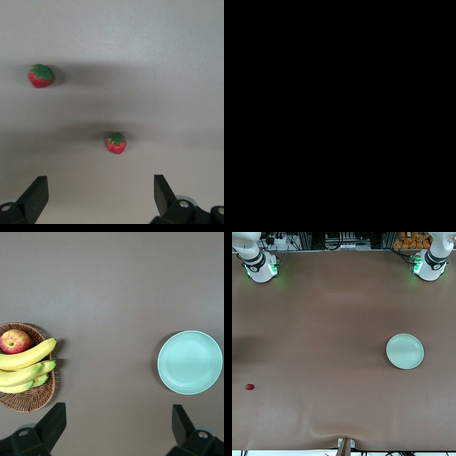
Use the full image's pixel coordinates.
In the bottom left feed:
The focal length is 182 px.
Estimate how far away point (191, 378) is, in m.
0.57
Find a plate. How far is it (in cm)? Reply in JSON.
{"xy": [190, 361], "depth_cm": 56.5}
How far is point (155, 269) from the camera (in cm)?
53.2
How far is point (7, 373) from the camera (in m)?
0.47
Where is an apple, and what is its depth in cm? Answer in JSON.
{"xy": [13, 340], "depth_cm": 48.7}
